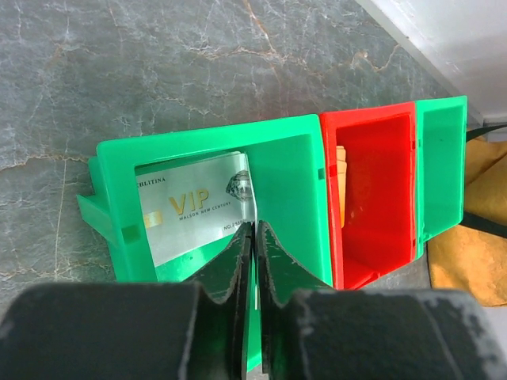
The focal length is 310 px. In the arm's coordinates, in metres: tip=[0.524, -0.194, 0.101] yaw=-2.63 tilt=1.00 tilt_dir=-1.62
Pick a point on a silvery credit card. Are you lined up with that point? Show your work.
Silvery credit card: at (196, 203)
Going straight down, the gripper lands at: (191, 216)
Gap right in the image ≈ 0.003 m
Gap up in the image ≈ 0.007 m
Image right, in the arm's axes = (cos(yaw), sin(yaw)) = (cos(-2.63), sin(-2.63)) = (-0.872, -0.490)
Image up, in the arm's axes = (-sin(yaw), cos(yaw)) = (0.490, -0.872)
Move = gap right × image right + gap up × image up = 0.003 × (-0.872, -0.490) + 0.007 × (0.490, -0.872) = (0.001, -0.008) m
New position = tip + move = (0.524, -0.194) + (0.001, -0.008) = (0.525, -0.202) m
Length of the move = √(0.001² + (-0.008)²) = 0.008 m
Lined up (within 0.02 m)? 0.008 < 0.02, so yes
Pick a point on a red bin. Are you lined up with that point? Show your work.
Red bin: at (374, 245)
Going straight down, the gripper lands at: (191, 216)
Gap right in the image ≈ 0.185 m
Gap up in the image ≈ -0.044 m
Image right, in the arm's axes = (cos(yaw), sin(yaw)) = (cos(-2.63), sin(-2.63)) = (-0.872, -0.490)
Image up, in the arm's axes = (-sin(yaw), cos(yaw)) = (0.490, -0.872)
Move = gap right × image right + gap up × image up = 0.185 × (-0.872, -0.490) + (-0.044) × (0.490, -0.872) = (-0.183, -0.052) m
New position = tip + move = (0.524, -0.194) + (-0.183, -0.052) = (0.341, -0.246) m
Length of the move = √((-0.183)² + (-0.052)²) = 0.190 m
Lined up (within 0.02 m)? 0.190 ≥ 0.02, so no
